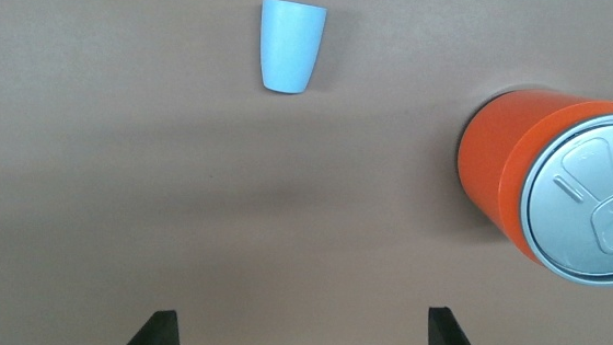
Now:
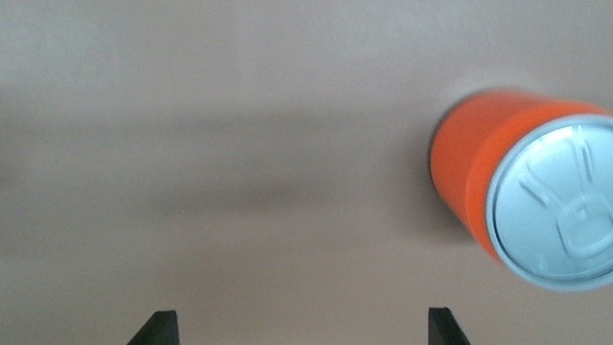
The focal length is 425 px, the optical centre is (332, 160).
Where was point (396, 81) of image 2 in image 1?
[424, 82]
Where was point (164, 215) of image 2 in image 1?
[197, 216]
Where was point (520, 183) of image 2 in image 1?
[554, 180]
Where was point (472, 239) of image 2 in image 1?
[504, 237]
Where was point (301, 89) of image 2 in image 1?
[330, 91]
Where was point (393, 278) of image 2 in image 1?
[421, 277]
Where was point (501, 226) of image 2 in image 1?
[536, 223]
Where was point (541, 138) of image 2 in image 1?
[574, 136]
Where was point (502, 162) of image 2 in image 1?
[536, 160]
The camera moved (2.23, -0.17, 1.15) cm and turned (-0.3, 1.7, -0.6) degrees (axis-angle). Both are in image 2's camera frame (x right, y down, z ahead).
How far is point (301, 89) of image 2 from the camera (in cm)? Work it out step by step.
In image 1: (330, 91)
Lens distortion: small
With the camera's turn undone = (330, 91) rotated by (0.3, -1.7, 0.6) degrees = (318, 89)
Parallax in x = 318 - 301 = 17 px
Pixels from centre = 318 - 332 = -14 px
Depth = (focal length · move right - pixels from centre · move ahead) / parallax = (425 · 2.23 - (-14) · 1.15) / 17 = (947.75 - (-16.1)) / 17 = 963.85 / 17 = 56.7 cm
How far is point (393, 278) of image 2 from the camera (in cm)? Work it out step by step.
In image 1: (421, 277)
Lens distortion: small
With the camera's turn undone = (421, 277) rotated by (0.3, -1.7, 0.6) degrees = (407, 275)
Parallax in x = 407 - 393 = 14 px
Pixels from centre = 407 - 332 = 75 px
Depth = (focal length · move right - pixels from centre · move ahead) / parallax = (425 · 2.23 - 75 · 1.15) / 14 = (947.75 - 86.25) / 14 = 861.5 / 14 = 61.5 cm
